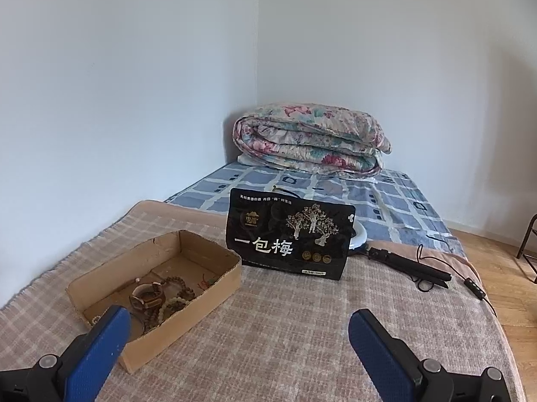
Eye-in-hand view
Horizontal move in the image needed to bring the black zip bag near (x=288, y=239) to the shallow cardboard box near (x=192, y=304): left.
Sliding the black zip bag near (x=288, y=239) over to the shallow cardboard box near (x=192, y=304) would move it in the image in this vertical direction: down.
